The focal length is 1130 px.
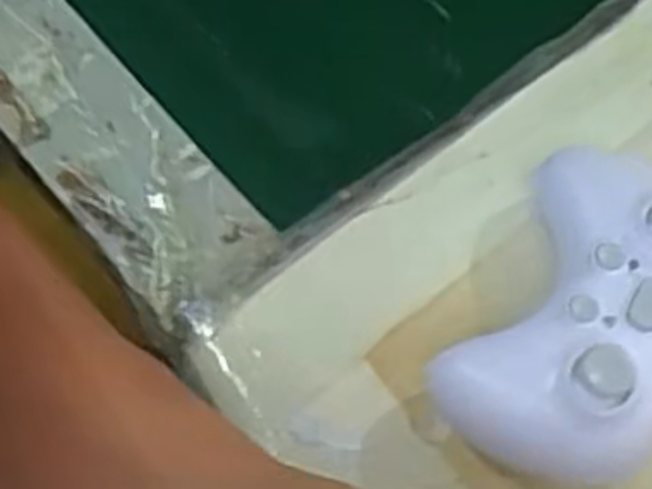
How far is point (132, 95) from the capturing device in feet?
1.378

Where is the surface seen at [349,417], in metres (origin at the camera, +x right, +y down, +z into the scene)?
(0.008, 0.056, 0.361)

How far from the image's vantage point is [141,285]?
1.283 feet

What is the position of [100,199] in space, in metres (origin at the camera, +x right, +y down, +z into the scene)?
(-0.079, -0.016, 0.404)

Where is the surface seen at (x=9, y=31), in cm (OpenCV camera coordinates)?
(-11.8, -8.0, 43.3)

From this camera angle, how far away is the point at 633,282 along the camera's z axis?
0.342 metres

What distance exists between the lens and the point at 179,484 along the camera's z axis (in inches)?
10.60

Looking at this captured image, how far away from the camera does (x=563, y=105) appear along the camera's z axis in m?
0.410

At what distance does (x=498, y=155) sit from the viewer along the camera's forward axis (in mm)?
403

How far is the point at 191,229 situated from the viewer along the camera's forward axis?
399 millimetres

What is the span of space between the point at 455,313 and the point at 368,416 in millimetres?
48

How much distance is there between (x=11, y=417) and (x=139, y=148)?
12.3 centimetres

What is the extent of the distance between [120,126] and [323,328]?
11.1cm

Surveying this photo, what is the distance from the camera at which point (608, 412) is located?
323mm

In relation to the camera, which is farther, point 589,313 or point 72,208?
point 72,208

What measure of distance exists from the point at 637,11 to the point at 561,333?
0.160m

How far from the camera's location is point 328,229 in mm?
392

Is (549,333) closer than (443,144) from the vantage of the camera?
Yes

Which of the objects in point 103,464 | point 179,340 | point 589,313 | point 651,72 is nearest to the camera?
point 103,464

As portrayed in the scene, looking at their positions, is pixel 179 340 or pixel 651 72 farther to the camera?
pixel 651 72

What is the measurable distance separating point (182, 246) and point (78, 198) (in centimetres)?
4.3

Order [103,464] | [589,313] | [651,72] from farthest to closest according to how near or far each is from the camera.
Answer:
1. [651,72]
2. [589,313]
3. [103,464]

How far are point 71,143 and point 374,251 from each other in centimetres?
11.8
